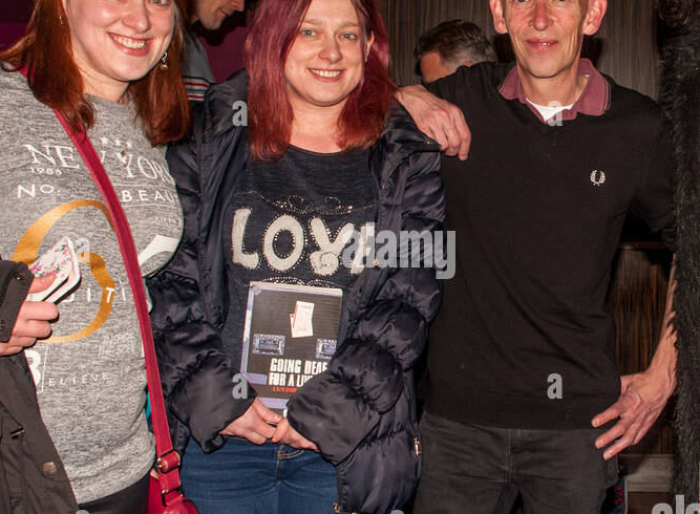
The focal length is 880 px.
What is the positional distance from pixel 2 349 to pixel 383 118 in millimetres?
915

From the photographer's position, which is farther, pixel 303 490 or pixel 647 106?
pixel 647 106

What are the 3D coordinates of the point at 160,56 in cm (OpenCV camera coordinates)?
(-37, -39, 177)

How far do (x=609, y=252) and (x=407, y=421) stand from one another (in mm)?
651

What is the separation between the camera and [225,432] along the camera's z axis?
1.71 m

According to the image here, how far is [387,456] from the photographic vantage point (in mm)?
1738

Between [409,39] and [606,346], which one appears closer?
[606,346]

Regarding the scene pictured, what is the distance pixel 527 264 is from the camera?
1.99 meters

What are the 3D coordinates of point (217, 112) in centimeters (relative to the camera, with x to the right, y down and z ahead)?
(-27, -30, 186)

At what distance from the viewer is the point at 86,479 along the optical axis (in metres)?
1.54

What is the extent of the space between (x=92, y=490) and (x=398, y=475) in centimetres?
58

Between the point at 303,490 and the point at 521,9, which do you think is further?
the point at 521,9

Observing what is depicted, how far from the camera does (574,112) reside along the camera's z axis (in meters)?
2.07

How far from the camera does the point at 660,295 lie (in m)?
5.13

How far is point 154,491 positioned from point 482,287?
0.84 m

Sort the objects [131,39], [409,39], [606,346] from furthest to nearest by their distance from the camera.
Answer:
[409,39] → [606,346] → [131,39]

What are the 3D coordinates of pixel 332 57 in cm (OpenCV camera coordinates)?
(-3, -41, 183)

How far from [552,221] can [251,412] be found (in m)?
0.82

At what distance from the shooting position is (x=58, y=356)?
5.00 ft

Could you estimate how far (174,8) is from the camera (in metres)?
1.80

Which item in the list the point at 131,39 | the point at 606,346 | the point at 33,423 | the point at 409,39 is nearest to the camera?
the point at 33,423

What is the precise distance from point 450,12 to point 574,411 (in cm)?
384

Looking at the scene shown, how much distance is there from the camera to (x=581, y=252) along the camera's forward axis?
1.99 m
